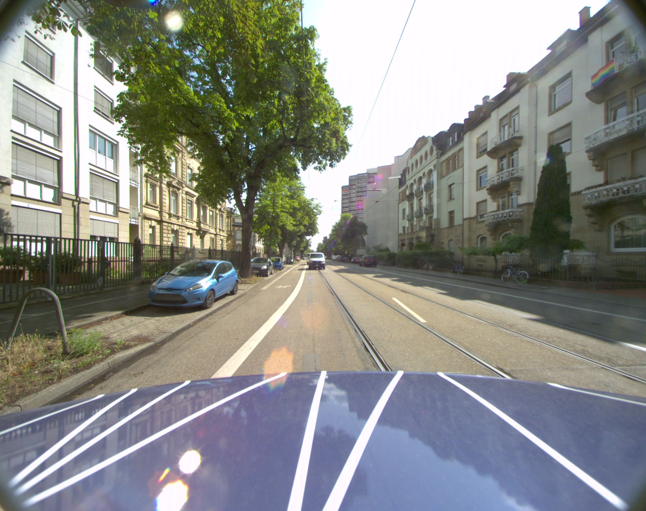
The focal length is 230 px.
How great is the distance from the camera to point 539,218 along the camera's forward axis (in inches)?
487

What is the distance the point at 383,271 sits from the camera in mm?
23840

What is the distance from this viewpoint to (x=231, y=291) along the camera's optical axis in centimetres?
889

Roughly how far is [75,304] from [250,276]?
24.0ft

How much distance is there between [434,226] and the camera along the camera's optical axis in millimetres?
32278

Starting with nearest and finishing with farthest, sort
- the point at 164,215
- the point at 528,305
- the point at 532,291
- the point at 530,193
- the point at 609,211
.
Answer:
the point at 528,305, the point at 532,291, the point at 609,211, the point at 530,193, the point at 164,215

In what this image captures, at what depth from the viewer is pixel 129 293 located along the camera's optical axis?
9199mm

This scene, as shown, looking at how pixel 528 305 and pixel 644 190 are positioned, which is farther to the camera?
pixel 644 190

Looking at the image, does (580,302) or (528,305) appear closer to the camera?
(528,305)

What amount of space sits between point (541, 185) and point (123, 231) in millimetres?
27291

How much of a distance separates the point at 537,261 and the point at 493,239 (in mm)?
10413

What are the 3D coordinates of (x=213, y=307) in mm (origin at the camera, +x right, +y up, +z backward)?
(-3783, -1693, -7734)

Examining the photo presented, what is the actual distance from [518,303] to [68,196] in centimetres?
2282

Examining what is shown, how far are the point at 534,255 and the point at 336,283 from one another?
11.1 meters

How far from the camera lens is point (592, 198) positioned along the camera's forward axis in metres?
13.5

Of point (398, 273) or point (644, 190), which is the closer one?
point (644, 190)

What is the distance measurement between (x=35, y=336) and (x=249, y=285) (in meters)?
7.96

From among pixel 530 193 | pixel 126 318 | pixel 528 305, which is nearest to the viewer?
pixel 126 318

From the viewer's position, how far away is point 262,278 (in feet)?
55.8

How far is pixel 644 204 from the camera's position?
1146cm

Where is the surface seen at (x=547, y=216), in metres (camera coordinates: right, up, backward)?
(11.81, 2.20, -11.98)

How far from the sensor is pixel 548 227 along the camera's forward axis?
12.0 meters

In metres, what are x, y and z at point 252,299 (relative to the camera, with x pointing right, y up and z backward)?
(-2.96, -1.68, -9.32)
